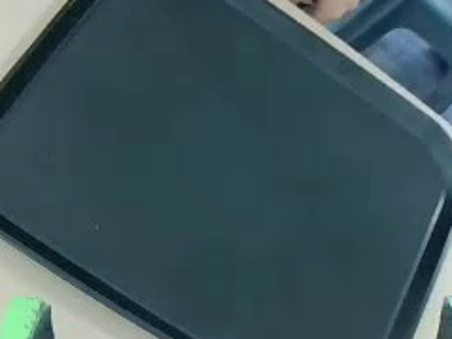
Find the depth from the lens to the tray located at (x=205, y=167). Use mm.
485 mm.

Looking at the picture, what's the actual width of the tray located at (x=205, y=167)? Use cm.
34.5 cm.

